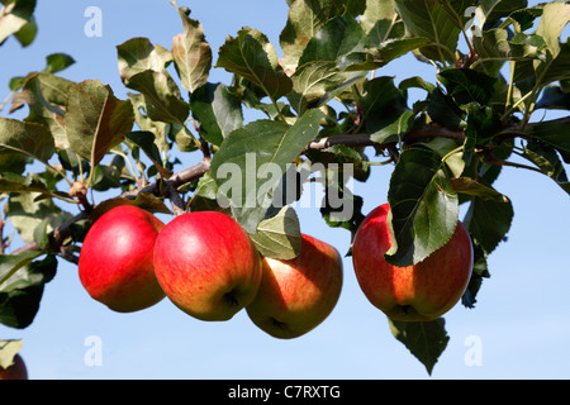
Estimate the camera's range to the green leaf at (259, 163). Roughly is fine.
Around 59 centimetres

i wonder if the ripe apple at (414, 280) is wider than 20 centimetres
No

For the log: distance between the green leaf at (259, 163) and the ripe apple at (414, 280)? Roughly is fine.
Around 14 centimetres

